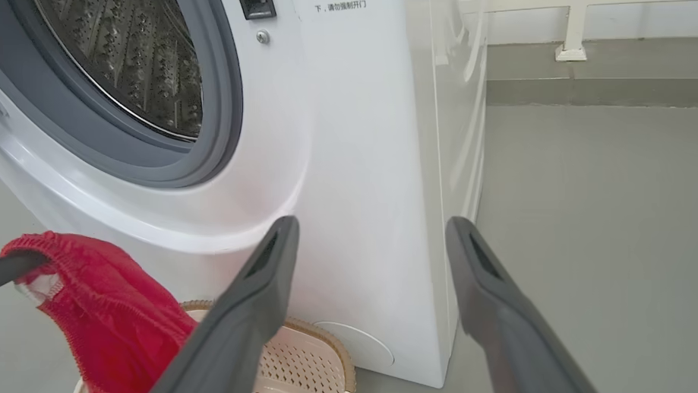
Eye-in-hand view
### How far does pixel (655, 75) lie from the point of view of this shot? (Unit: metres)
0.867 metres

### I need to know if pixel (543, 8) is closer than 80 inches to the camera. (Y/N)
Y

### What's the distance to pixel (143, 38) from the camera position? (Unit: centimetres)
65.4 centimetres

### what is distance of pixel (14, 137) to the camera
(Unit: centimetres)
47.2 centimetres

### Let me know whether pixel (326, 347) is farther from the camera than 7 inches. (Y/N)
Y

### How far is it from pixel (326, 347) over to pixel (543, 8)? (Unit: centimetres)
109.8 centimetres

